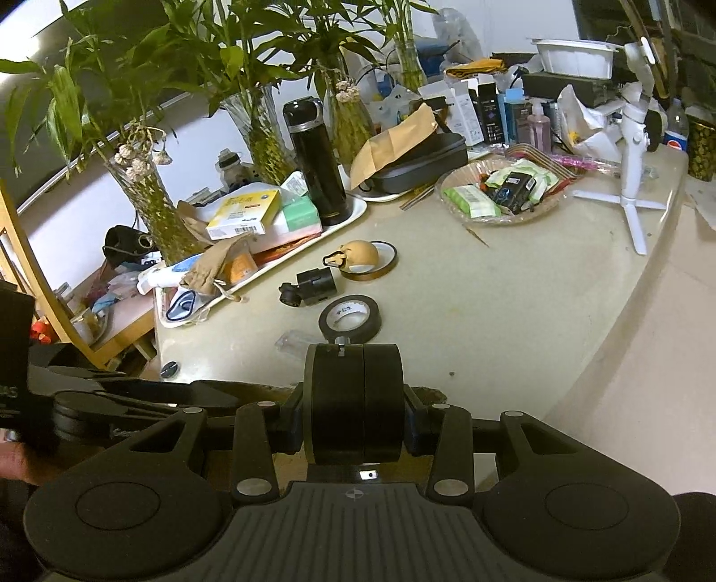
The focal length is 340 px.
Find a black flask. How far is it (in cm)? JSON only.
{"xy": [316, 161], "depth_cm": 53.5}
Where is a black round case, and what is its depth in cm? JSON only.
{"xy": [354, 403], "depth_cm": 10.3}
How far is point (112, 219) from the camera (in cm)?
91.6
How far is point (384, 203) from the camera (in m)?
0.637
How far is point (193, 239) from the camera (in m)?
0.629
